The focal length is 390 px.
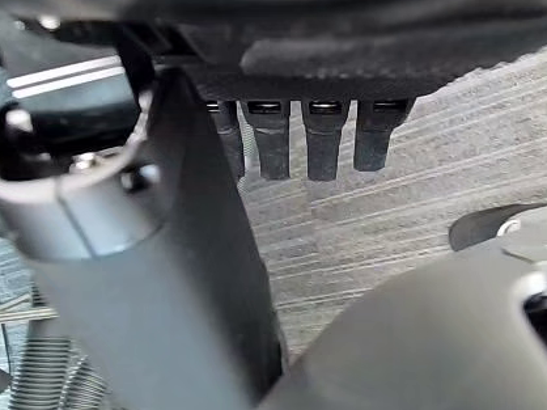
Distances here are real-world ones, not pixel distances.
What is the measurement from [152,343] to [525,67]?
2.147 ft

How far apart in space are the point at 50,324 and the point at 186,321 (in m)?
0.419

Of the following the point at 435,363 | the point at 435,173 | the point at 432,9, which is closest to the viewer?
the point at 432,9

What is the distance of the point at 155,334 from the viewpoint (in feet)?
0.201

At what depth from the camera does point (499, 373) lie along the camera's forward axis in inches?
2.52

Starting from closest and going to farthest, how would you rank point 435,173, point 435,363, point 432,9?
point 432,9
point 435,363
point 435,173

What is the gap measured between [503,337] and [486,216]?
54.2cm

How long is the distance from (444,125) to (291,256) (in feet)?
1.087

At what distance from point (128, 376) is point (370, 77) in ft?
0.261

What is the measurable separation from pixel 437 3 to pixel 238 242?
45 mm

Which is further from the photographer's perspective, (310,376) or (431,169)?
(431,169)

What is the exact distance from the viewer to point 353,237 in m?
0.647

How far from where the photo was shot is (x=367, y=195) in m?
0.643

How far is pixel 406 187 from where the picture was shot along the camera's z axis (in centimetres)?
61.9

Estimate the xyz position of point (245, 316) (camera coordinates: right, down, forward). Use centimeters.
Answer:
(-0.5, 2.0, 6.9)

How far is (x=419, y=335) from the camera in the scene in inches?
3.09

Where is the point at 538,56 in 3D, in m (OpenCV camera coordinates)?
(0.375, -0.209, 0.542)

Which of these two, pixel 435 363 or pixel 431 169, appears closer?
pixel 435 363

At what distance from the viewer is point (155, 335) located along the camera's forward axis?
61mm

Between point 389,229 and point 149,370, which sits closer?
point 149,370

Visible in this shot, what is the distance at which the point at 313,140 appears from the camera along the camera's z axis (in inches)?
6.45

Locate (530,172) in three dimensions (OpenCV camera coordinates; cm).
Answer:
(36.5, -4.6, 54.2)

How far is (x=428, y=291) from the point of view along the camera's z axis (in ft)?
0.300
